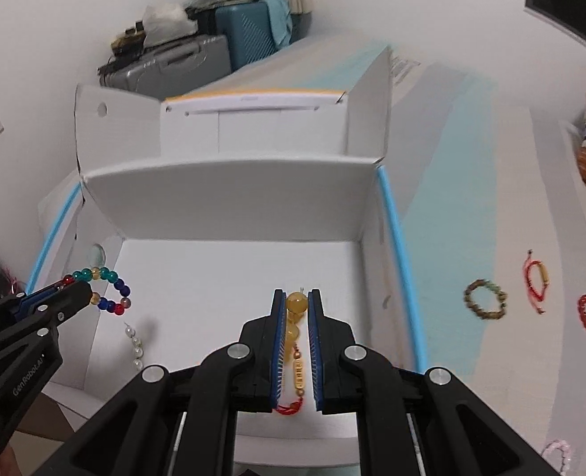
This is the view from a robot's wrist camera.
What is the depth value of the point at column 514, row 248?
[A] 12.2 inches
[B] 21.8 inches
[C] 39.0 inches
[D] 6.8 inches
A
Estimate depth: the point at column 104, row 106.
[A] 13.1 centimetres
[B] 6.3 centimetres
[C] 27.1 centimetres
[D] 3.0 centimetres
C
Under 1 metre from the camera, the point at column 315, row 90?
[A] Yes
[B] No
A
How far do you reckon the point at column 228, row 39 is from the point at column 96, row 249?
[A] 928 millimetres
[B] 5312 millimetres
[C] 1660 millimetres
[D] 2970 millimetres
A
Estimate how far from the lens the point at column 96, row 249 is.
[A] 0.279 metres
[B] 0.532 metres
A
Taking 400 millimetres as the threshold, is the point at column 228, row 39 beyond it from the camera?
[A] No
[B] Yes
B
